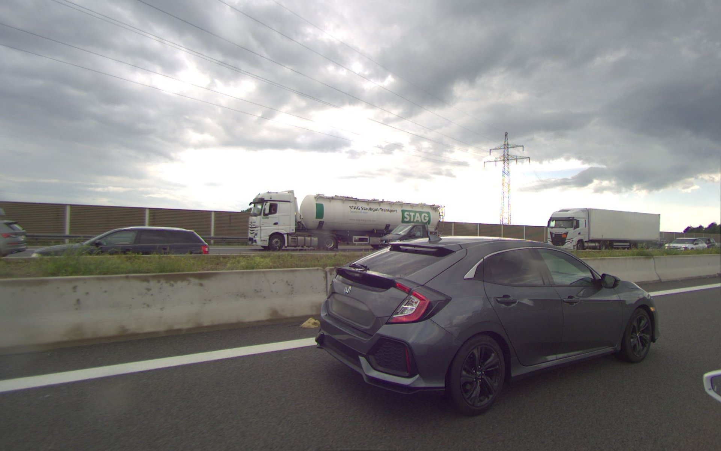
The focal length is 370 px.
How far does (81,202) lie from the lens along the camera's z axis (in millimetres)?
27463

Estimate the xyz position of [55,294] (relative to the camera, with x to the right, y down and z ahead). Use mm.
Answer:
(-3828, 791, 4597)

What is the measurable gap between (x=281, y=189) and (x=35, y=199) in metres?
17.6

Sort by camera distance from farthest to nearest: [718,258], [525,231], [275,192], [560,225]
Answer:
[525,231]
[560,225]
[275,192]
[718,258]

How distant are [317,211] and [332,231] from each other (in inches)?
76.4

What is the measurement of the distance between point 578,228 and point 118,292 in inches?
1474

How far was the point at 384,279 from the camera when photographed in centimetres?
280

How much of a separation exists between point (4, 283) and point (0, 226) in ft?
47.6

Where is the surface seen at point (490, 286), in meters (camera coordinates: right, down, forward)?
(1.10, 0.48, 3.19)

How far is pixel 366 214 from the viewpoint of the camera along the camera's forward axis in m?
27.9

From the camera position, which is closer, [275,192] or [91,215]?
[275,192]

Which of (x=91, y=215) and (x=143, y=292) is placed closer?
(x=143, y=292)

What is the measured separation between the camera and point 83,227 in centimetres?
2753

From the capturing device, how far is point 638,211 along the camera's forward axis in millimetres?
39627

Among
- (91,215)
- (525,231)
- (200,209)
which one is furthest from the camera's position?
(525,231)

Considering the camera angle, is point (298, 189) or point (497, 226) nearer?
point (298, 189)

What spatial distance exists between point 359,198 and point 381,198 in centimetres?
179

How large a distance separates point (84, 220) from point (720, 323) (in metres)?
34.4

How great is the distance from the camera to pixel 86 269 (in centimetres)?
536

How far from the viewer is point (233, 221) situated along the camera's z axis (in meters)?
33.5

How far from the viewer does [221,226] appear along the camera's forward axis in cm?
3297

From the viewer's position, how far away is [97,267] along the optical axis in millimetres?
5230

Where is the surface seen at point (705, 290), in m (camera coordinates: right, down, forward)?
(9.29, 1.62, 10.06)
